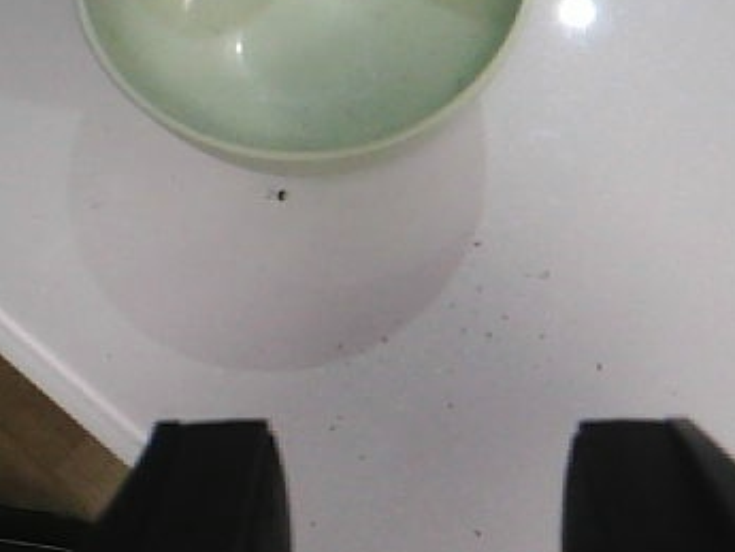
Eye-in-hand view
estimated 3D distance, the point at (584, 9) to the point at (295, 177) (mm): 118
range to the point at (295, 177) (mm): 342
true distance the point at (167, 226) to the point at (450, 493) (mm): 122
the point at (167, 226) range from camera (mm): 339
